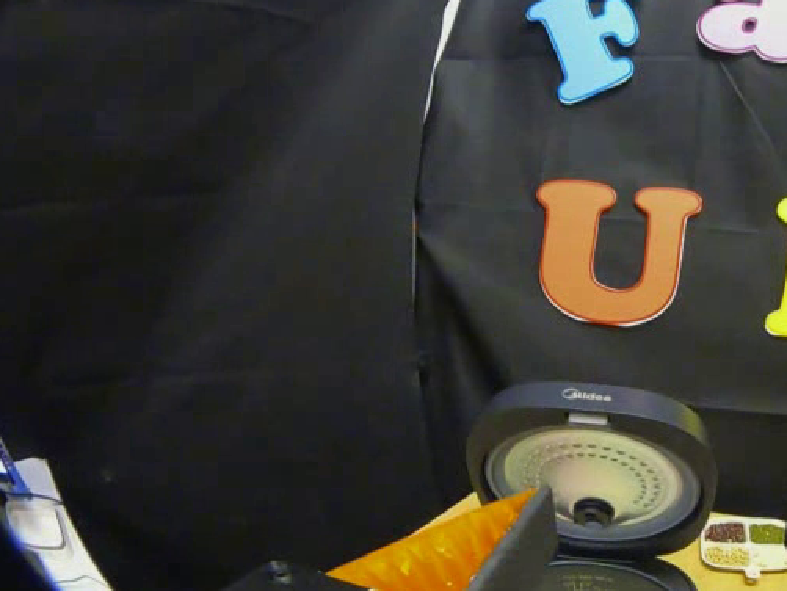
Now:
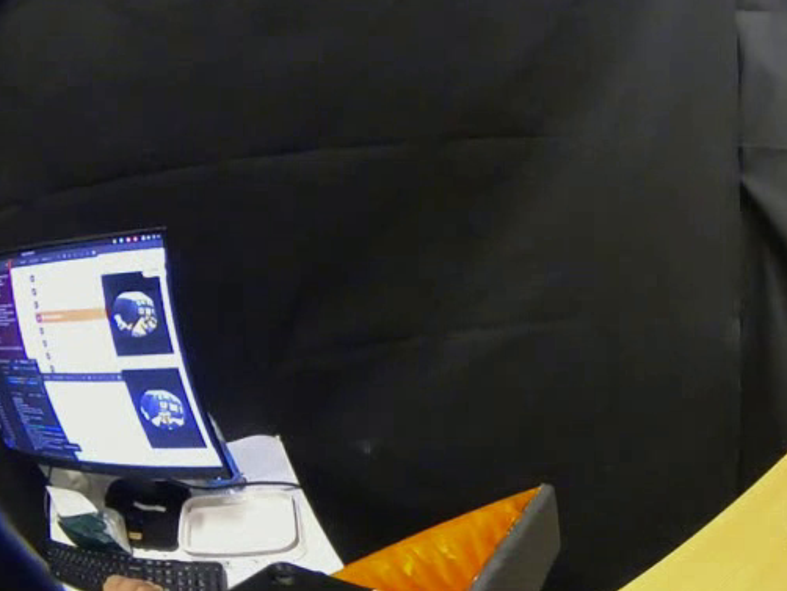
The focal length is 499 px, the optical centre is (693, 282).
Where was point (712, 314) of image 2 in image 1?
[391, 368]
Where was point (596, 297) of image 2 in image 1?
[270, 350]
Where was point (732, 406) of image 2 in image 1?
[427, 459]
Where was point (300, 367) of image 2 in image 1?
[54, 402]
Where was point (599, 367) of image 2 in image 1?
[280, 418]
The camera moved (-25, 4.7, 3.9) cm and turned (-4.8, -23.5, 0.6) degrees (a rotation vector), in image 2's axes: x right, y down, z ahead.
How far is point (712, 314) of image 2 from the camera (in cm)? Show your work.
Same point in image 1: (391, 368)
Lens distortion: too large to triangulate
Estimated depth ≈ 102.0 cm
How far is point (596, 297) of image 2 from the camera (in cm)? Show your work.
Same point in image 1: (270, 350)
Lens distortion: too large to triangulate
Estimated depth ≈ 82.9 cm
